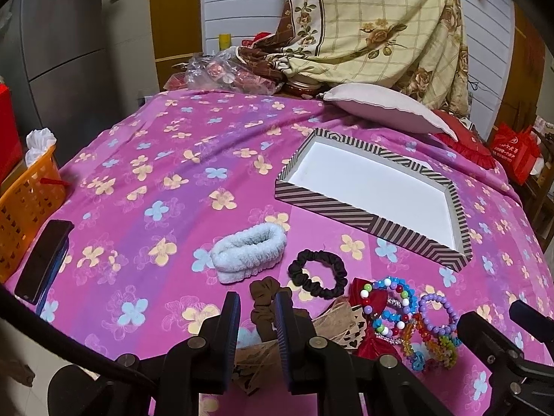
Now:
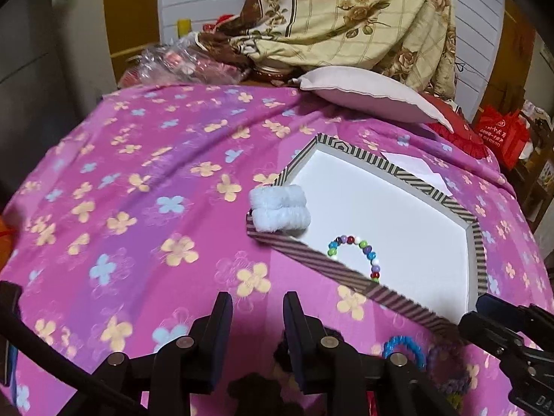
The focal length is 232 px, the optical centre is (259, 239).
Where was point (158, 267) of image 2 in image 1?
[205, 208]
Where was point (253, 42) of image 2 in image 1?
[286, 59]
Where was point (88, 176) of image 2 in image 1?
[143, 151]
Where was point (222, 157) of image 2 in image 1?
[258, 146]
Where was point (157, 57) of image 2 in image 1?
[202, 66]
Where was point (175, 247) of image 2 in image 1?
[220, 197]
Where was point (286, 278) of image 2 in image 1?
[302, 223]
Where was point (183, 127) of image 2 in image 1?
[226, 124]
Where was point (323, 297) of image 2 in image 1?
[329, 240]
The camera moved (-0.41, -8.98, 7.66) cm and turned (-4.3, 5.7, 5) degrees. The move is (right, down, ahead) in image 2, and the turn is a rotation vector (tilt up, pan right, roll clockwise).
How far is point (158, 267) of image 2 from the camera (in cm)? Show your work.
In image 1: (205, 208)
Lens distortion: too large to triangulate
Estimated depth ≈ 24.0 cm
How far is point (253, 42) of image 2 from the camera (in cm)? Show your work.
In image 1: (286, 59)
Lens distortion: too large to triangulate
Estimated depth ≈ 61.0 cm
